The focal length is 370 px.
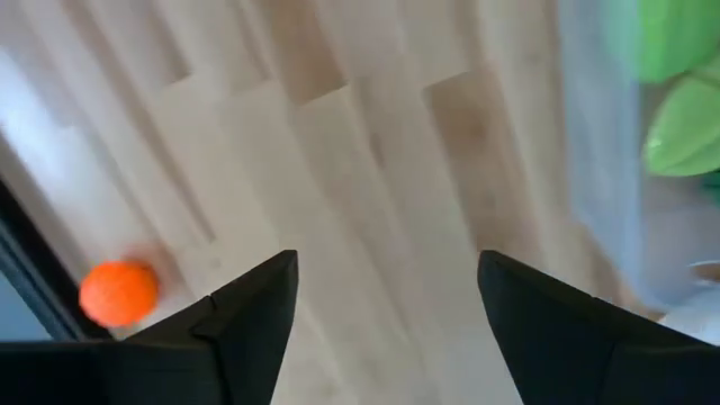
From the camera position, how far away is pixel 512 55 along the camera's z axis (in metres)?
0.215

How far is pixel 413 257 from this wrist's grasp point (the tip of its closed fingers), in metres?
0.164

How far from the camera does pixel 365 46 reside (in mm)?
221

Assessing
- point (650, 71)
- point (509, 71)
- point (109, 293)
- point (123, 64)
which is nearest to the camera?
point (650, 71)

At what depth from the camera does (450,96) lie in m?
0.227

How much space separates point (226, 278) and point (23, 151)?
17.6 centimetres

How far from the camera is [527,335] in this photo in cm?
8.2

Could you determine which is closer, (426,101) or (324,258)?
(426,101)

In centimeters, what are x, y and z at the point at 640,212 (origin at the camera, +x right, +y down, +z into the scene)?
(18.6, 0.4, 24.2)

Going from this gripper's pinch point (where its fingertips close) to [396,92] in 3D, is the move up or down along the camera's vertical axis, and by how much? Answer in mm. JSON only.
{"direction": "up", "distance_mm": 90}

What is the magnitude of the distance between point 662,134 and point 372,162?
0.167m

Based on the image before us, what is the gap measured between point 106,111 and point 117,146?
0.025m

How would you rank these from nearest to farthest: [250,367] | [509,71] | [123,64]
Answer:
[250,367] → [509,71] → [123,64]

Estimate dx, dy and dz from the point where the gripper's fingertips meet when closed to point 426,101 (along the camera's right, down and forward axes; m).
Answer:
(0.030, -0.085, 0.120)

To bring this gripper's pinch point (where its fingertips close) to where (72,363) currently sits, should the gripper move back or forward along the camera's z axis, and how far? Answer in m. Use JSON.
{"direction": "back", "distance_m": 0.075}

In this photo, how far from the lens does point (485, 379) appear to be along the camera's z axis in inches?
12.02

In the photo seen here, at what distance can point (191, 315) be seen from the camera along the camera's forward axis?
66 millimetres

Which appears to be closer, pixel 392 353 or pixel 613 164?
pixel 613 164

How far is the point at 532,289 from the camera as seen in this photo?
0.080m

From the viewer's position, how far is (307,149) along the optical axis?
248mm

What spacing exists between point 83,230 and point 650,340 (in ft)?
1.163

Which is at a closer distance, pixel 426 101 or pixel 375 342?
pixel 426 101

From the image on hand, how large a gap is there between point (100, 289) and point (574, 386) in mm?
319

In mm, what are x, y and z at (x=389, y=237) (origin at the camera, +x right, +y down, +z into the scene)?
(20, 23, 266)

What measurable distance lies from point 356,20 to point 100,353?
222 millimetres

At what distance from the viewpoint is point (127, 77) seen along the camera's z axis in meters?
0.242

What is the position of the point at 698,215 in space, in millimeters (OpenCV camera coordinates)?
(223, 6, 239)
